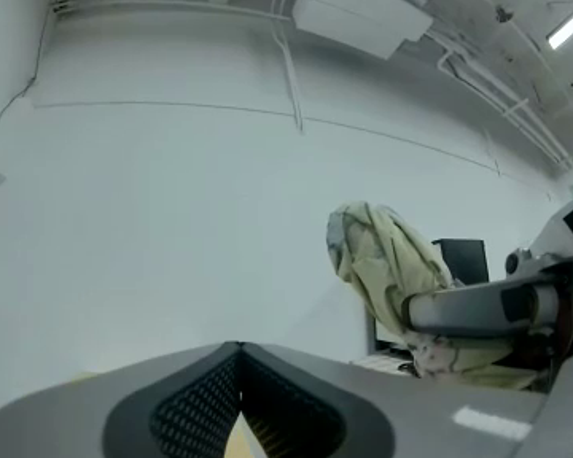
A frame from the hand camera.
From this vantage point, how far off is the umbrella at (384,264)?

192 mm

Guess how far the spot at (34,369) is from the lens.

590 mm

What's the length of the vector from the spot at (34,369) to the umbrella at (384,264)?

1331 mm

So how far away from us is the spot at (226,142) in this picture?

1191 mm

